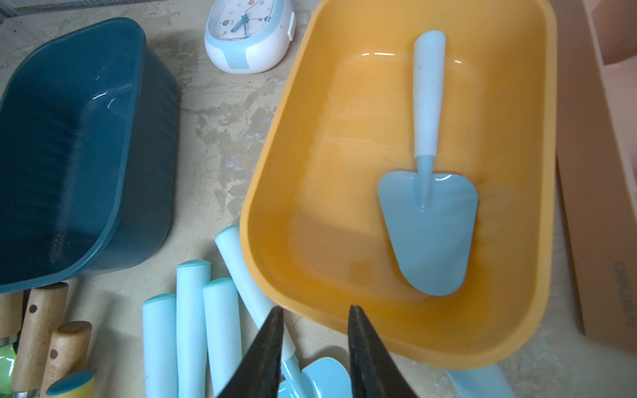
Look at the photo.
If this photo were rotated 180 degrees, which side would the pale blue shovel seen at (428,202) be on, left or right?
Left
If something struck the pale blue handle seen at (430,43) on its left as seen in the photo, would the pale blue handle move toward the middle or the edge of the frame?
The edge
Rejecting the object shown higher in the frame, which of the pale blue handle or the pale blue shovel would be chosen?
The pale blue shovel
